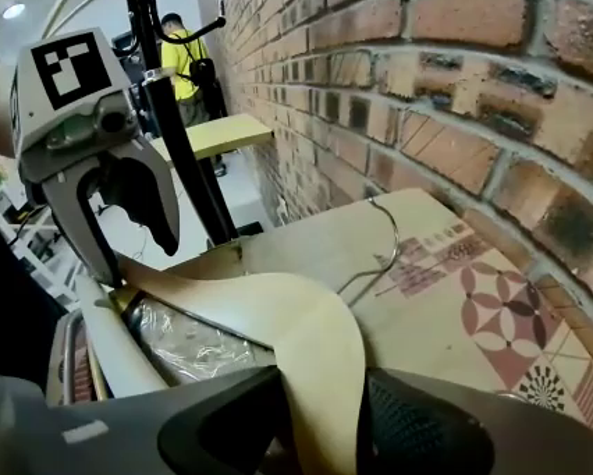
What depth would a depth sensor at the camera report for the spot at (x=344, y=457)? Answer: I'd say 58 mm.
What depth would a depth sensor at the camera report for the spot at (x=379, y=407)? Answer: I'd say 64 mm.
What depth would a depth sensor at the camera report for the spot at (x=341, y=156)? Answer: I'd say 357 mm.
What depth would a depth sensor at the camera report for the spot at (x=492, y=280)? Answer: I'd say 113 mm.
